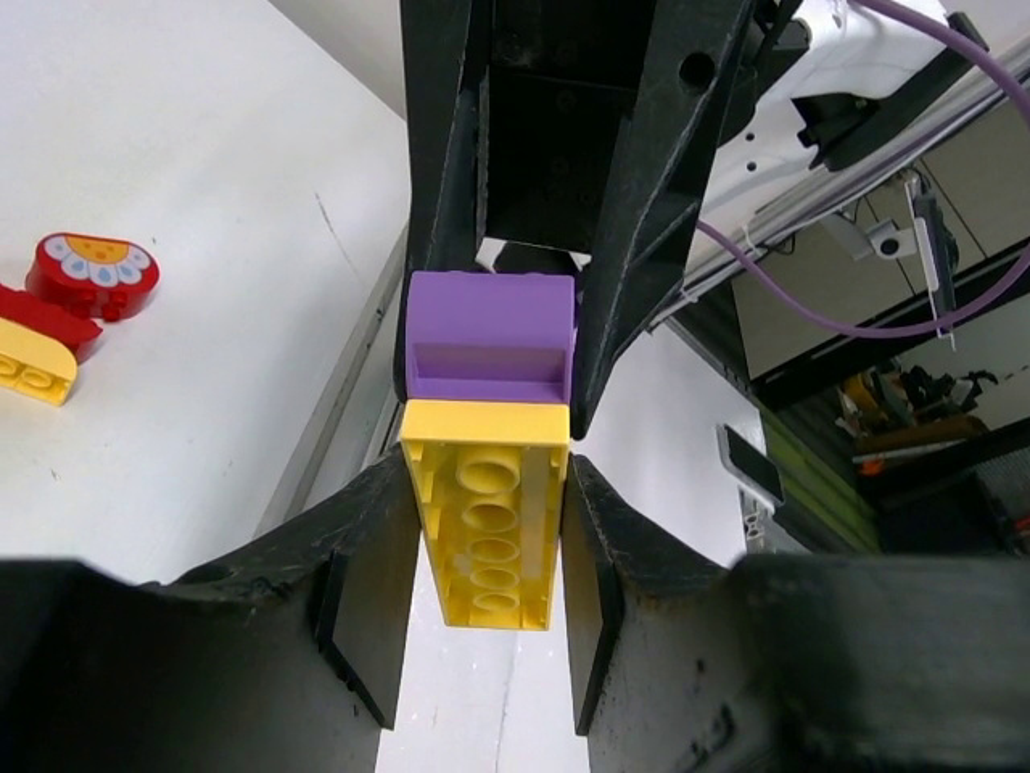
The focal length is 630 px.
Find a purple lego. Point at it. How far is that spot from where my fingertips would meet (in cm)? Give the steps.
Where the fingertips would meet: at (489, 463), depth ≈ 14.9 cm
Purple lego: at (488, 334), depth ≈ 12.0 cm
Ahead = object depth - fingertip depth = 12.0 - 14.9 = -2.9 cm
Right of the fingertips ≈ 0.1 cm
Down from the fingertips ≈ -2.8 cm
Total distance = sqrt(ahead^2 + right^2 + down^2) = sqrt((-2.9)^2 + 0.1^2 + (-2.8)^2) = 4.0 cm
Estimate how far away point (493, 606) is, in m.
0.171
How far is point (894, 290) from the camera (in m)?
3.467
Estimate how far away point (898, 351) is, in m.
3.528
